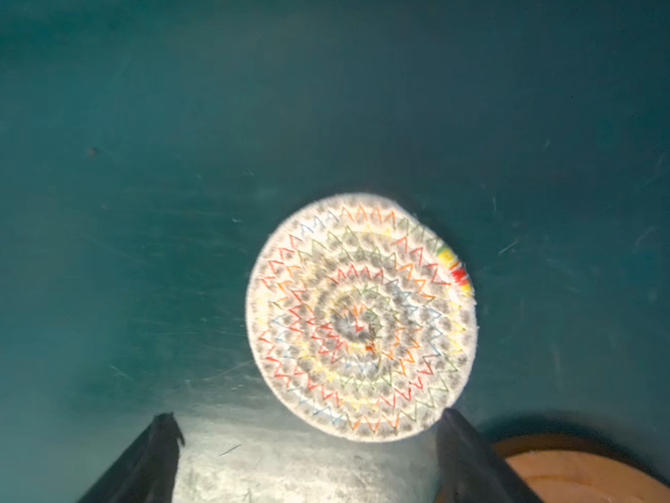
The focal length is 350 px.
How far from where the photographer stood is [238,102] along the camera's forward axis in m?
0.17

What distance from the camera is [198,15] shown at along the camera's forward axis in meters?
0.17

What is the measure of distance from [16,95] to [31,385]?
0.538ft

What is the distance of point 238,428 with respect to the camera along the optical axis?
0.18 metres

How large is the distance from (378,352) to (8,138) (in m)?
0.24

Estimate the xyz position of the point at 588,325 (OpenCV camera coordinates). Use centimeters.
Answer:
(10.3, 2.8, 15.8)

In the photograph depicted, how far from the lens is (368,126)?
163 millimetres

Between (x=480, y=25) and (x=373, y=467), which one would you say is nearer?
(x=480, y=25)

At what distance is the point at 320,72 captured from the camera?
0.16 m

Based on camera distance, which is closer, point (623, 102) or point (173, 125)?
point (623, 102)

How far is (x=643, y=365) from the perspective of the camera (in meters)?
0.16

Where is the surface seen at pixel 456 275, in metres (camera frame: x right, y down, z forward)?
(0.050, 0.009, 0.156)

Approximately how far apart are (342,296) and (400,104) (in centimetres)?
8.6

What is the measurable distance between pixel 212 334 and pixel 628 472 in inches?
7.14

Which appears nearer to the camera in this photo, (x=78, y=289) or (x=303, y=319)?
(x=303, y=319)

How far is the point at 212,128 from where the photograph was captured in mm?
172

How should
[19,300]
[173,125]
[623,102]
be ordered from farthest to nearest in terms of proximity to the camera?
[19,300] > [173,125] > [623,102]

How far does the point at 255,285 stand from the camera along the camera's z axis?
168 mm

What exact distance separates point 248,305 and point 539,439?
137 mm

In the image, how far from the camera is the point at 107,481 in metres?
0.07

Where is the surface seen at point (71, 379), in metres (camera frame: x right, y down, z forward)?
(-0.155, 0.070, 0.193)

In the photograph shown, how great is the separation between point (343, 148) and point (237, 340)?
10.5cm

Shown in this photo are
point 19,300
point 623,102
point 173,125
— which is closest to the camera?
point 623,102
